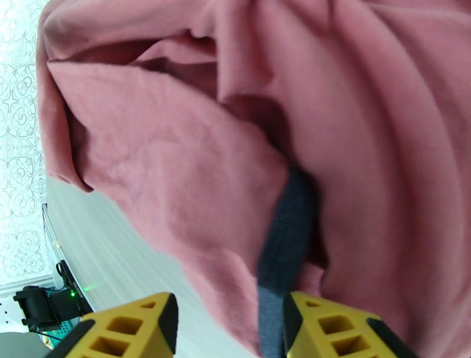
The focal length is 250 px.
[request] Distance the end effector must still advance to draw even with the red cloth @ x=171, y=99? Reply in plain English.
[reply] The axial distance from the jaws to the red cloth @ x=171, y=99 is 6.2 centimetres.
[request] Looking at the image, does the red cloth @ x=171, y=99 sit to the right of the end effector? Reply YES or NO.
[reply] NO
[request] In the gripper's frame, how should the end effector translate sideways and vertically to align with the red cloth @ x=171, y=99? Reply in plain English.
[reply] To line the gripper up with the red cloth @ x=171, y=99 in its own frame, it should move 3.3 centimetres to the left and 6.8 centimetres up.
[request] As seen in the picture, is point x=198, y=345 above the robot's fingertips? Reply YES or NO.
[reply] NO.
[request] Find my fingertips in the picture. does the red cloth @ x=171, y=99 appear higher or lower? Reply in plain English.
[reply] In the picture, the red cloth @ x=171, y=99 appears higher than the fingertips.
